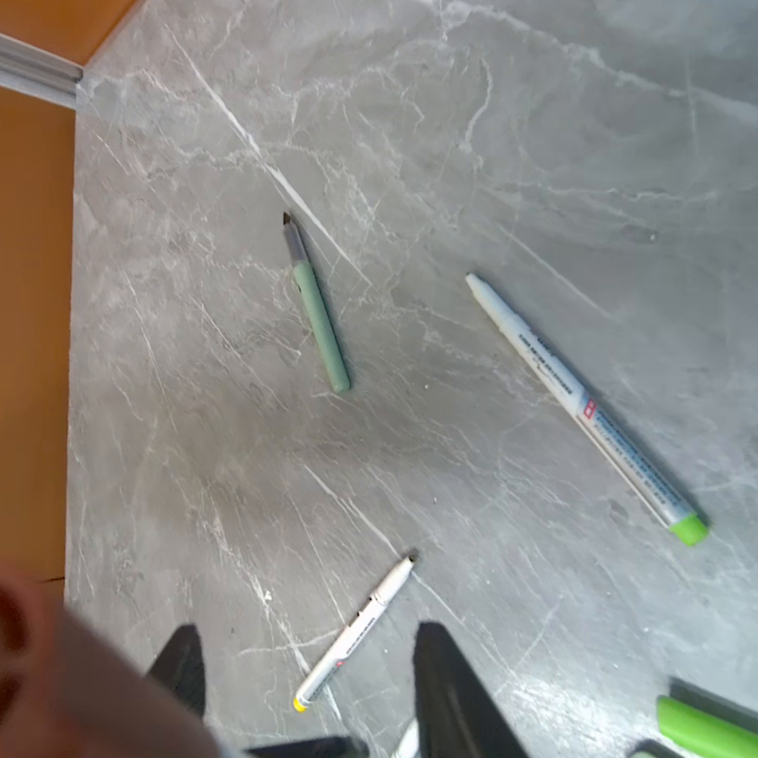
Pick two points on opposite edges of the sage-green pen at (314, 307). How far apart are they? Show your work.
Real span ≈ 11.9 cm
Endpoints: (283, 216), (344, 391)
Span in the image = sqrt((344 - 283)^2 + (391 - 216)^2) = 185 px
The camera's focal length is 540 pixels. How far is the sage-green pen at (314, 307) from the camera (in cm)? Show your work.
Depth = focal length * real span / span in the image = 540 * 11.9 / 185 = 34.7 cm
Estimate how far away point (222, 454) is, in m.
0.411
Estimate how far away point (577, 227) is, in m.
0.224
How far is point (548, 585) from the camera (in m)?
0.226
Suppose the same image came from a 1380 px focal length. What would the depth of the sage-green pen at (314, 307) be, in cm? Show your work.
Depth = focal length * real span / span in the image = 1380 * 11.9 / 185 = 88.8 cm
